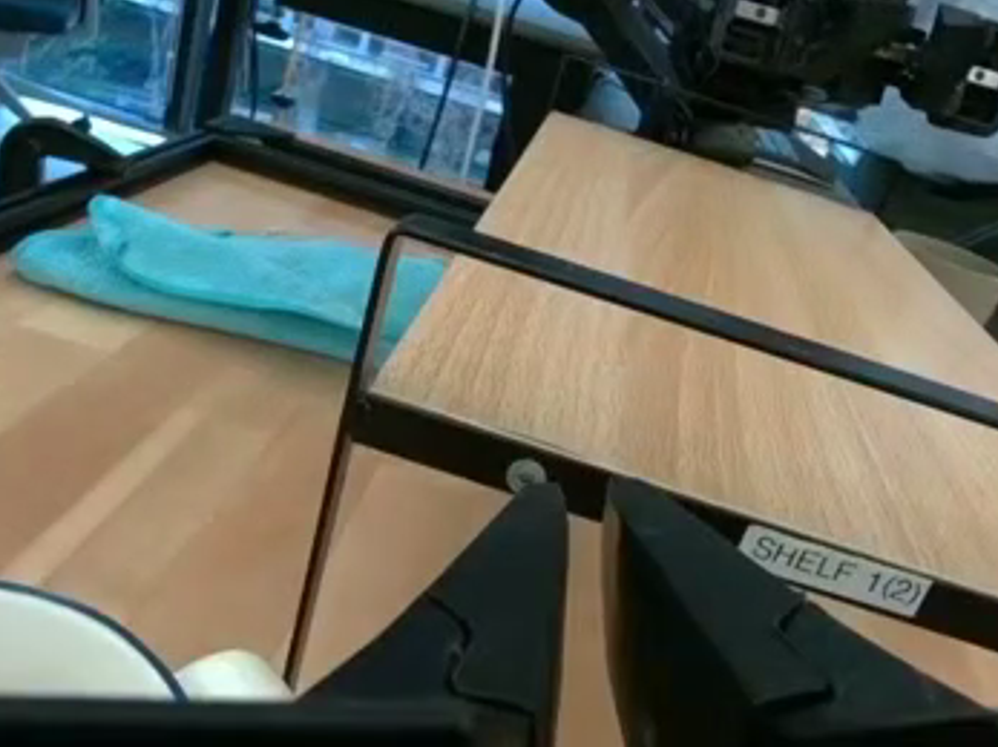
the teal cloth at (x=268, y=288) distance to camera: 48.5 centimetres.
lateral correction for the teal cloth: Left.
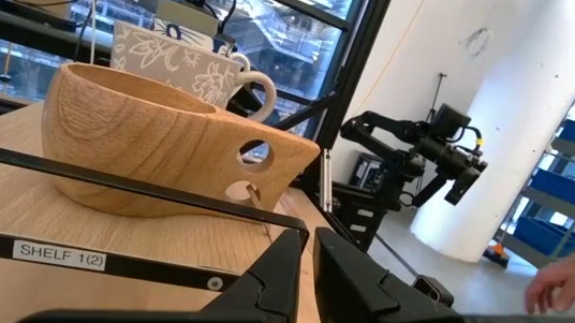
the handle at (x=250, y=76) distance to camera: 30.3 centimetres.
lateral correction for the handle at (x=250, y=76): Left.
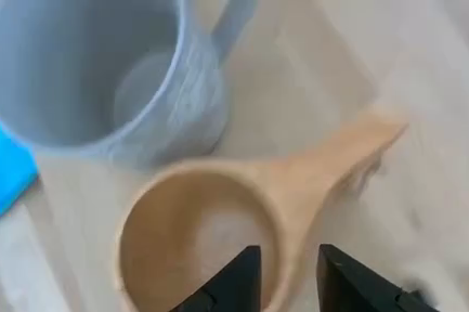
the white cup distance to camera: 22.3 centimetres.
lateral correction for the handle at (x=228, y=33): Left.
